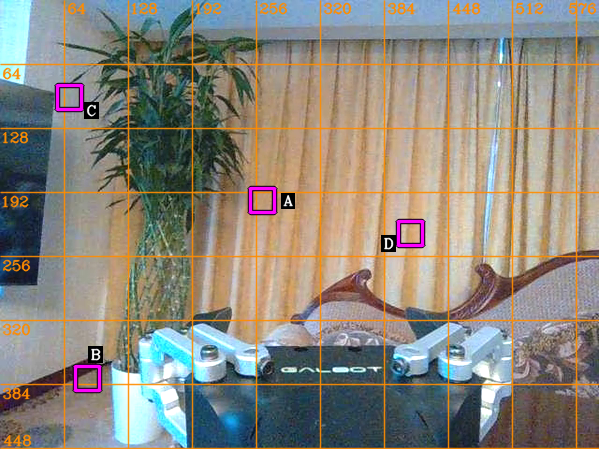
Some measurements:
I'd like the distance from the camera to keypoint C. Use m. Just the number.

2.20

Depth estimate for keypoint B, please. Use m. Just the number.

2.40

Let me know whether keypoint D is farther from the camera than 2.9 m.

No

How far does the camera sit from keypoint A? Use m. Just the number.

2.47

